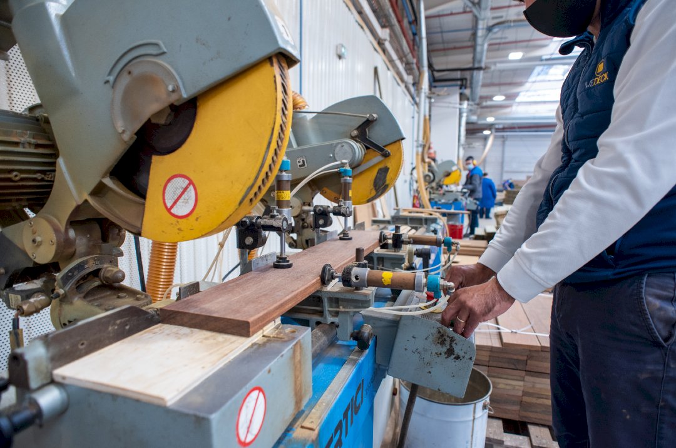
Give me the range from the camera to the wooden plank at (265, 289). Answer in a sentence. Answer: The distance between the lens and the wooden plank at (265, 289) is 1292mm.
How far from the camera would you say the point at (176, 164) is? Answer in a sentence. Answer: The camera is separated from the point at (176, 164) by 1087mm.
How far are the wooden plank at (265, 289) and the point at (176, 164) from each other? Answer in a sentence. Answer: The straight-line distance between the wooden plank at (265, 289) and the point at (176, 164) is 428mm.
